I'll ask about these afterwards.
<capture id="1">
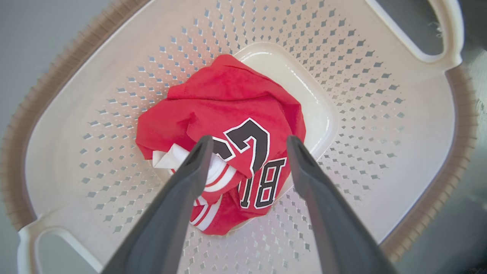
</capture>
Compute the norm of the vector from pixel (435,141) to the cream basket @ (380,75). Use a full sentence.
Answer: A string stretched from pixel (435,141) to the cream basket @ (380,75) would measure 2.7 inches.
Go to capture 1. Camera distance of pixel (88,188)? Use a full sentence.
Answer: Looking through the camera, pixel (88,188) is about 6.0 inches away.
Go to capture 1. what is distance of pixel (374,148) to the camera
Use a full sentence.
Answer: Measured from the camera, pixel (374,148) is 7.0 inches away.
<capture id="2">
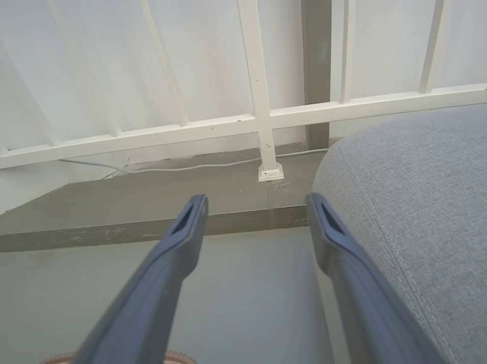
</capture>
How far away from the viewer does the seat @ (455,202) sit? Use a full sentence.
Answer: The photo places the seat @ (455,202) at a depth of 7.4 inches.
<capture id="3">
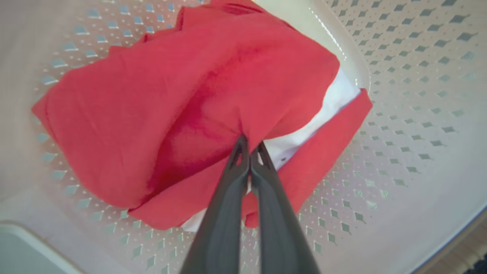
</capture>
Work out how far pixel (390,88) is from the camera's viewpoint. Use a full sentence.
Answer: The z-distance from the camera to pixel (390,88) is 6.4 inches.
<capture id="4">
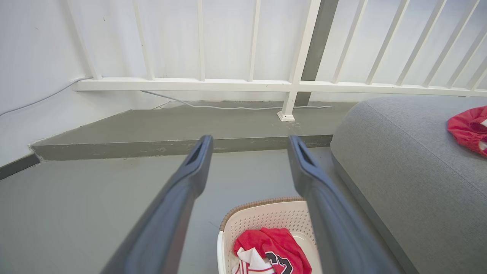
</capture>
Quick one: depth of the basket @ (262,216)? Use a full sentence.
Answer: In camera coordinates, the basket @ (262,216) has a depth of 19.0 inches.
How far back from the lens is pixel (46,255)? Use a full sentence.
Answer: In this image, the depth of pixel (46,255) is roughly 17.0 inches.
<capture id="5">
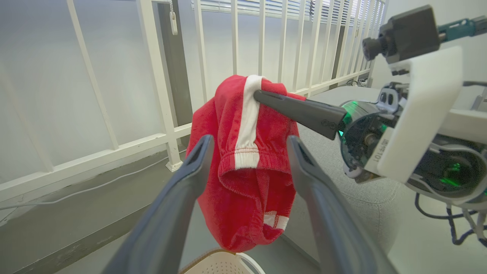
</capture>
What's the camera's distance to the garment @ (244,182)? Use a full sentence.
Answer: The garment @ (244,182) sits 6.6 inches from the camera.
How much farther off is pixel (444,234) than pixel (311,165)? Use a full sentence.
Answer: Along the optical axis, pixel (444,234) is offset behind pixel (311,165) by 21.9 inches.
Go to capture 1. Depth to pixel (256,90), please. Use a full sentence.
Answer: Pixel (256,90) has a depth from the camera of 8.0 inches.
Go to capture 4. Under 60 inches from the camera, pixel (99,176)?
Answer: Yep.
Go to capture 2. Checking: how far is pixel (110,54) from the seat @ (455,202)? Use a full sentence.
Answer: The straight-line distance between pixel (110,54) and the seat @ (455,202) is 36.3 inches.
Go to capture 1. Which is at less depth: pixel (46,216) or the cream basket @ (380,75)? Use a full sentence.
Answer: Of pixel (46,216) and the cream basket @ (380,75), nearest the camera position is pixel (46,216).
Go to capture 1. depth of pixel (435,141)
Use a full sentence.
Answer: Along the camera's viewing axis, pixel (435,141) is 5.2 inches out.
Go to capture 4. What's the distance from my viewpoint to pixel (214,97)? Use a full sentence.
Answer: The depth of pixel (214,97) is 40.3 inches.
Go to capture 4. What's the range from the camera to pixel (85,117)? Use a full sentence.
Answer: The camera's distance to pixel (85,117) comes out to 28.4 inches.
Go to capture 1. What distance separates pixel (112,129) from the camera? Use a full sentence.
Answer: The z-distance from the camera to pixel (112,129) is 6.9 inches.
